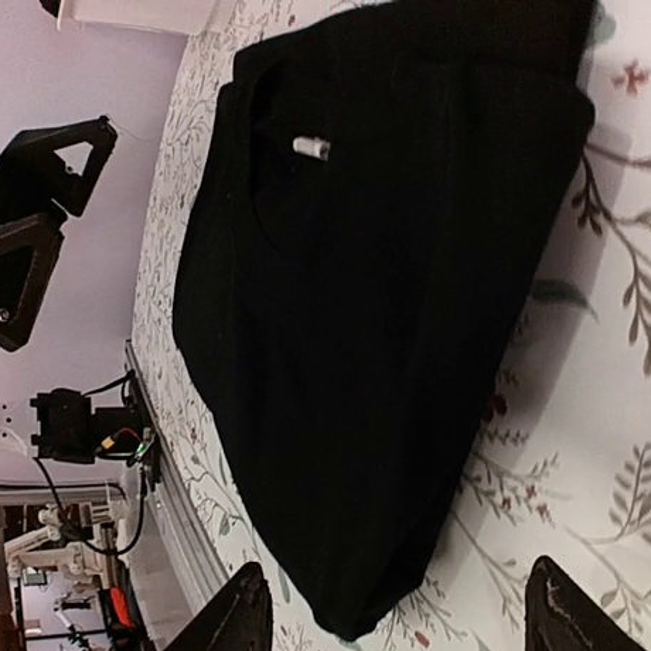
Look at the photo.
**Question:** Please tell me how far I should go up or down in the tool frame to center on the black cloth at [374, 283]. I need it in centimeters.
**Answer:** Moving 3 centimetres up aligns it.

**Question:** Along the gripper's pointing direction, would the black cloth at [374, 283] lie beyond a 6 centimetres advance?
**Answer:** Yep.

